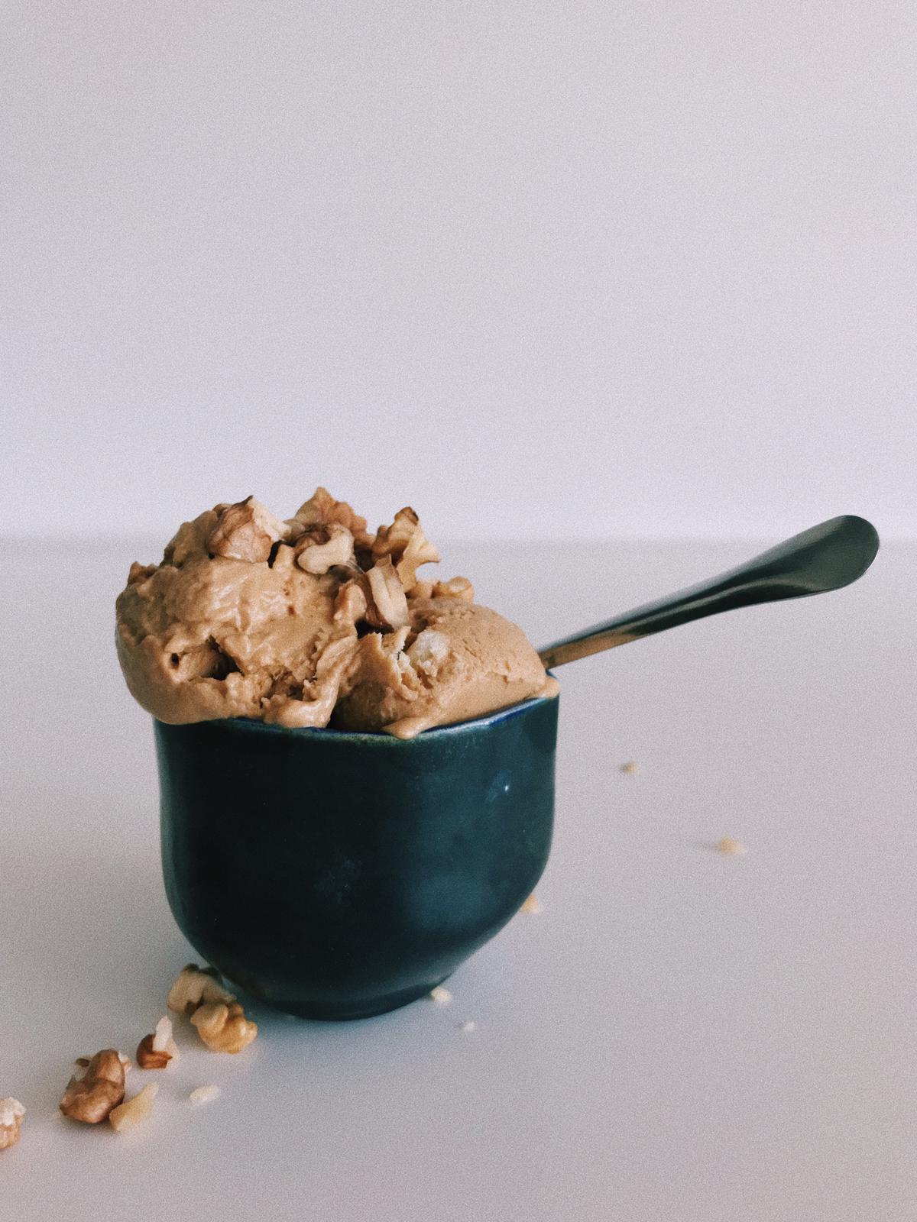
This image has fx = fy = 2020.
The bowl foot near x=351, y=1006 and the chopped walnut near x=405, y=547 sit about 4 inches from each other.
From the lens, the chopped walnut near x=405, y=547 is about 18 inches away.
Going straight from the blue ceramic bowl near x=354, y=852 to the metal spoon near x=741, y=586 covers 4 inches.
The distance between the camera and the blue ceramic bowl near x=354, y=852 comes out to 16 inches.
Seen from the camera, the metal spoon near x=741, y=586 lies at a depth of 18 inches.
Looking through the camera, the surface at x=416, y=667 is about 16 inches away.
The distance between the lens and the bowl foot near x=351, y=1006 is 17 inches.
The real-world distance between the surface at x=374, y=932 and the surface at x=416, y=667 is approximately 2 inches.
